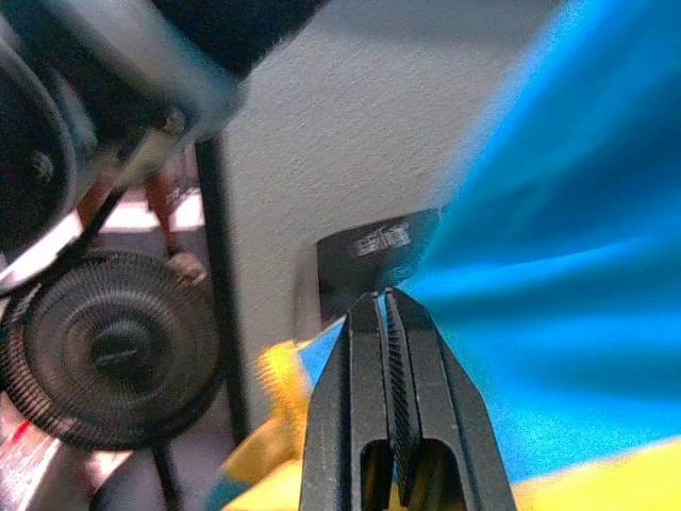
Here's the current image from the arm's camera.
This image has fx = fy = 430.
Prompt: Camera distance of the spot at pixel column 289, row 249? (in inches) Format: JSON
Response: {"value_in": 21.3}

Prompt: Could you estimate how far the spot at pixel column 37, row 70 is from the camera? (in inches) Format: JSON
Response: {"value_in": 4.4}

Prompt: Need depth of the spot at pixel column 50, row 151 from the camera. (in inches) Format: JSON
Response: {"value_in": 4.8}

